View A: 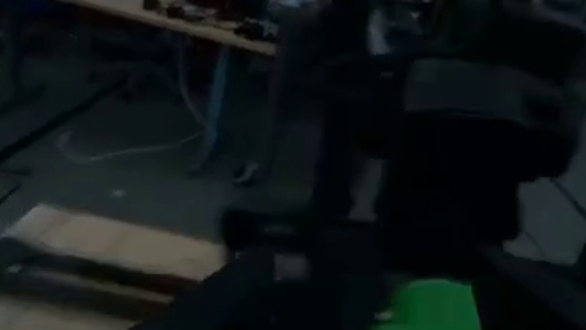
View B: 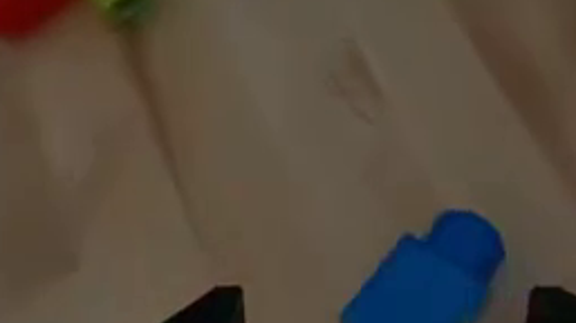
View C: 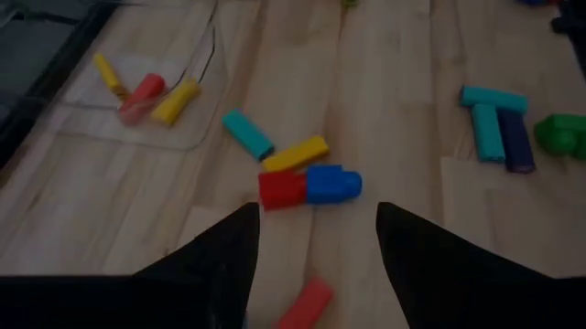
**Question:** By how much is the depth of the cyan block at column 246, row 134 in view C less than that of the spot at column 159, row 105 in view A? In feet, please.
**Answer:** 10.4 ft

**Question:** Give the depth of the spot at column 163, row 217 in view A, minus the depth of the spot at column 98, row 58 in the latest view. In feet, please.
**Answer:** 6.3 ft

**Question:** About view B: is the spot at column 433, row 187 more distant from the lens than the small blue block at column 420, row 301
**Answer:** yes

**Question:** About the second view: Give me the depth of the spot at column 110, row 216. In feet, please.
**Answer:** about 1.0 ft

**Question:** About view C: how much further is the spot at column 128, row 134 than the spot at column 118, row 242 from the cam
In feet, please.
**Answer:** about 0.2 ft

